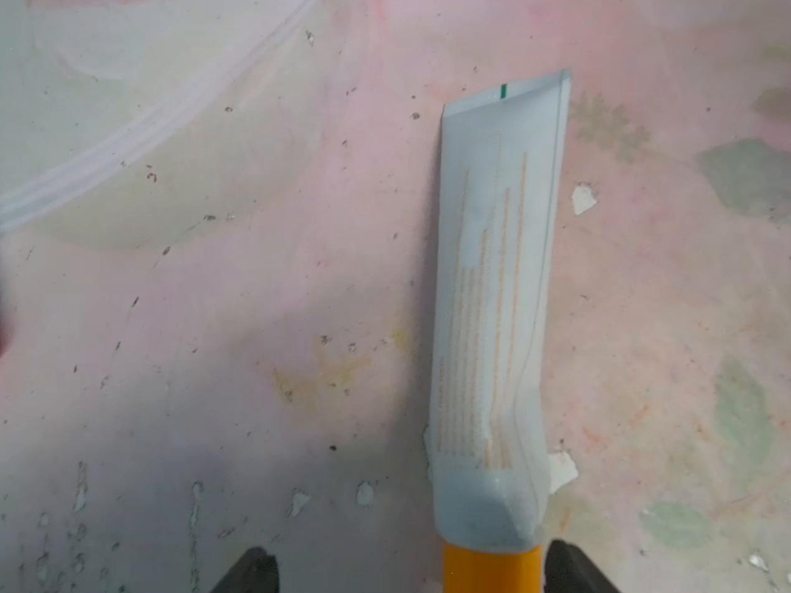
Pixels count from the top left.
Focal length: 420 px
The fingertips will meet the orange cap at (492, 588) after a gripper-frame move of 2.1cm right, 2.3cm down and 0.4cm forward.
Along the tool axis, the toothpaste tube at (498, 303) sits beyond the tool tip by 5.0cm.
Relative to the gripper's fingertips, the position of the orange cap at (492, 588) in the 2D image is lower.
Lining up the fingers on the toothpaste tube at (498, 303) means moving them 2.6cm right and 3.1cm up.
